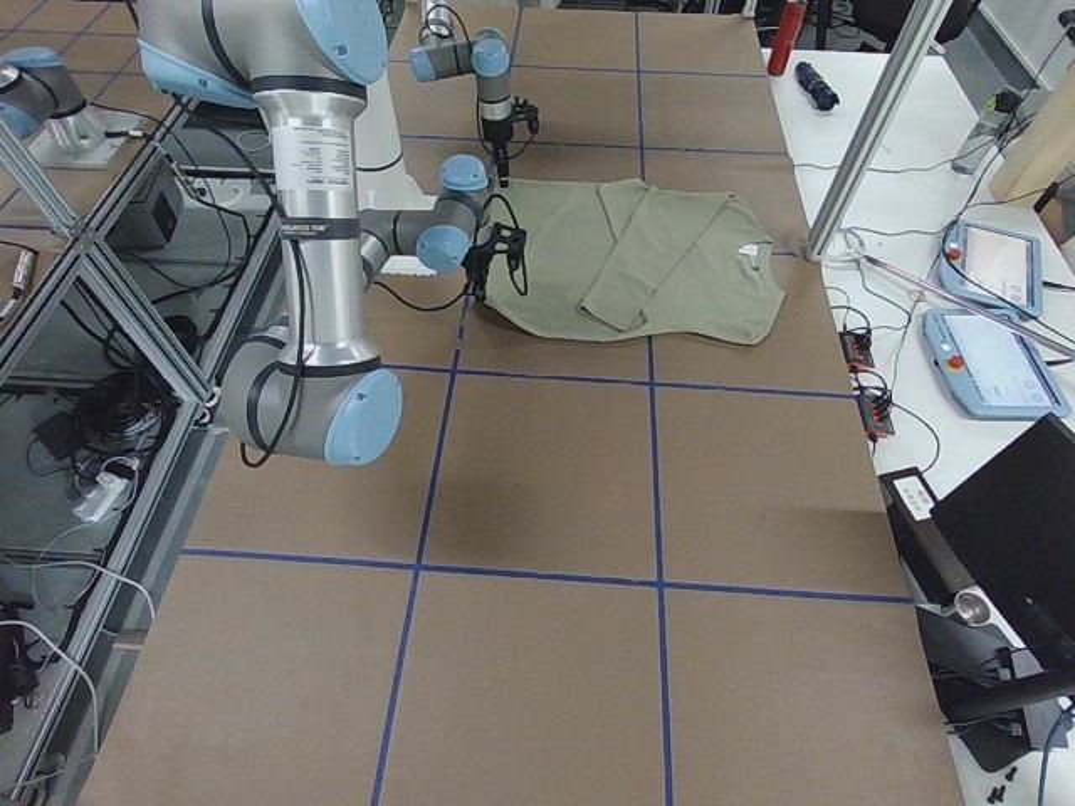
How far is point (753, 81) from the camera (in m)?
1.90
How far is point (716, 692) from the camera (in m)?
0.92
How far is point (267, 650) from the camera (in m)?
0.95
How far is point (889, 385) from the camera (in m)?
1.34
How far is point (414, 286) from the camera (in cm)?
139.4
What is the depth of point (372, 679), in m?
0.93
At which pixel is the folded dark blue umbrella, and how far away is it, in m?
(823, 96), 1.971 m
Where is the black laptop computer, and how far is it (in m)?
(1010, 523), 0.873 m
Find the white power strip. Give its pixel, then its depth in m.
(101, 499), 1.862 m
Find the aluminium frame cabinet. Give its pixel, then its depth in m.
(126, 355), 2.079 m
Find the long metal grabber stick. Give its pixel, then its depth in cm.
(990, 313), 143.3 cm
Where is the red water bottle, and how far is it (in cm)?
(788, 29), 199.5 cm
